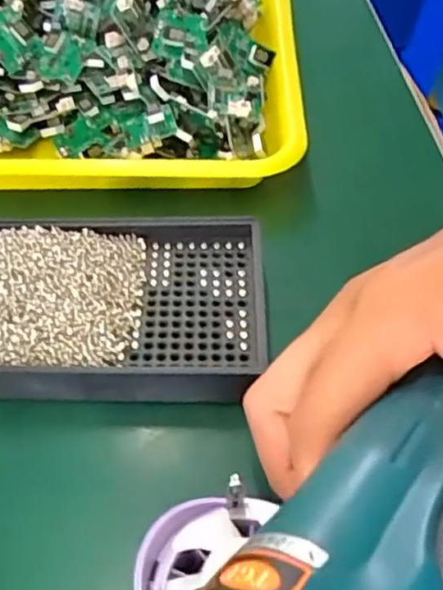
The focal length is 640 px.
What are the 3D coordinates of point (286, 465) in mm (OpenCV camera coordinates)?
(21, 57, 211)

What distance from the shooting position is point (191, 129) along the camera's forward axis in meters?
0.361

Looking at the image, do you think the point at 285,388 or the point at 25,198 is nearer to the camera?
the point at 285,388

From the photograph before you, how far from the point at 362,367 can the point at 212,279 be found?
0.411 ft

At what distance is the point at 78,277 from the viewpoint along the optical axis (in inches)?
11.38

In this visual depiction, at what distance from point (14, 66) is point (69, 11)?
47 mm

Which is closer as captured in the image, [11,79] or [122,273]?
[122,273]

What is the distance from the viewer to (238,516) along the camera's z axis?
0.688 feet

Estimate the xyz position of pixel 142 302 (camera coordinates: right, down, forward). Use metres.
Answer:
(-0.037, 0.004, 0.290)

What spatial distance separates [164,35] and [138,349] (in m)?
0.193

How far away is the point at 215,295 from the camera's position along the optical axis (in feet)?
0.967

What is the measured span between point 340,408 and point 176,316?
116 millimetres

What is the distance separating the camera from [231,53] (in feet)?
1.244

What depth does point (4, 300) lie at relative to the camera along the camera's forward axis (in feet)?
0.908

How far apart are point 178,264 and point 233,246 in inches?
1.13

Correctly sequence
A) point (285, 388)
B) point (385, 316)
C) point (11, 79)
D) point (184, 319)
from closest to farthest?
point (385, 316) → point (285, 388) → point (184, 319) → point (11, 79)

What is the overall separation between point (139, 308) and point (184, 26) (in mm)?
184

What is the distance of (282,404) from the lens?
21.6cm

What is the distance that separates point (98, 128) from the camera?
369 millimetres

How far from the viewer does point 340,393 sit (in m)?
0.188

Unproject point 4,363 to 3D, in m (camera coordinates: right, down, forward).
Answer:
(-0.092, 0.030, 0.260)

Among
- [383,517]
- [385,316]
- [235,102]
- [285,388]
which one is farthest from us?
[235,102]

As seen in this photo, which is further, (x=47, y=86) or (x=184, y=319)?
(x=47, y=86)
